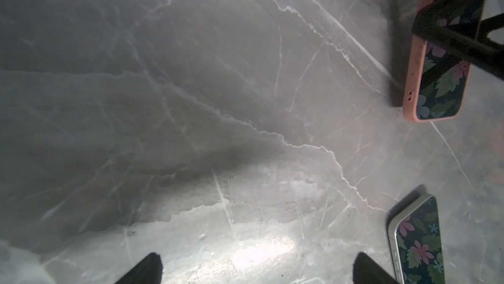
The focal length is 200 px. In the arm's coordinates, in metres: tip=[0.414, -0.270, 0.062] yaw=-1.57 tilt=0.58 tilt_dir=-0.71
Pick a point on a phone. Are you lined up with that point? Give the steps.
Phone: pixel (414, 232)
Going straight down, the gripper lands at: (230, 228)
Offset right in the picture: about 0.196 m
Offset up in the picture: about -0.033 m
Picture right, in the arm's axes = (cos(yaw), sin(yaw)) = (cos(-1.57), sin(-1.57)) = (0.001, -1.000)
Picture up, in the arm's axes = (-sin(yaw), cos(yaw)) = (1.000, 0.001)
Move = offset right * picture right + offset up * picture up = 0.196 * (0.001, -1.000) + (-0.033) * (1.000, 0.001) = (-0.033, -0.196) m
Target = tip + move = (0.414, -0.270) + (-0.033, -0.196) = (0.381, -0.466) m
Length of the move = sqrt((-0.033)^2 + (-0.196)^2) = 0.199 m
Lined up (within 0.02 m)? 0.199 >= 0.02, so no
